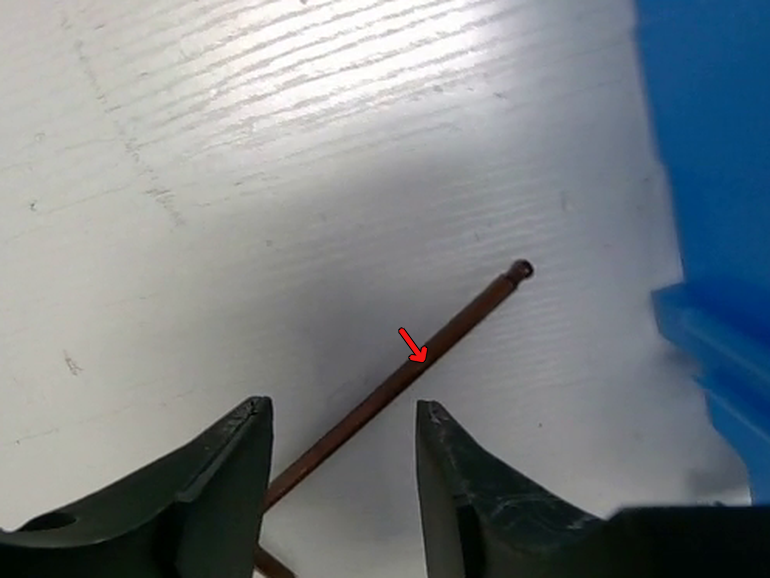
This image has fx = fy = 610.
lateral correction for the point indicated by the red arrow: right
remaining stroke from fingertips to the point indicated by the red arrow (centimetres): 3.9
